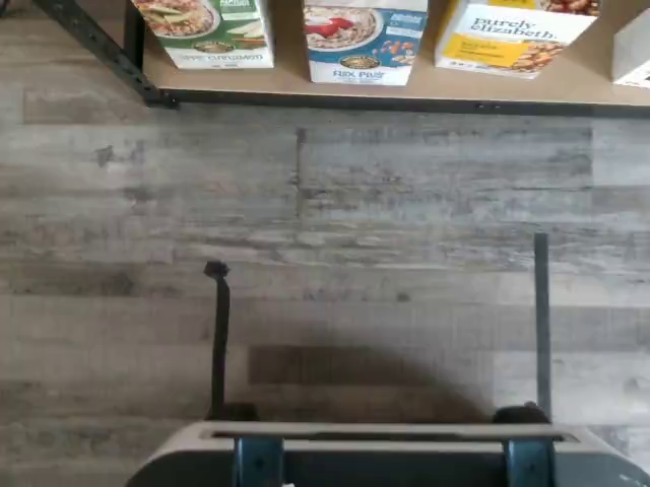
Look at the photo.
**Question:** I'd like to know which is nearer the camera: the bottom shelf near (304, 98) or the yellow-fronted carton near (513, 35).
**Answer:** the yellow-fronted carton

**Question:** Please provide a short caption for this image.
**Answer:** Food boxes viewed from a robot gripper

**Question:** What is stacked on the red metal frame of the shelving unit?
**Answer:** The frame of the shelving unit is black rather than red, and food boxes stand on its shelf.

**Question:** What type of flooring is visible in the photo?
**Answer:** Weathered grey-brown wood-look planks

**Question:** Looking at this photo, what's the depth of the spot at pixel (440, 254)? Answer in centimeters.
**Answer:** 88.1 centimetres

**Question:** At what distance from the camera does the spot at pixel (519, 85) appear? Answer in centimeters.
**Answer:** 80.8 centimetres

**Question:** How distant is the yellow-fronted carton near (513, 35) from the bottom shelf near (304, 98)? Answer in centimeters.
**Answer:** 29.2 centimetres

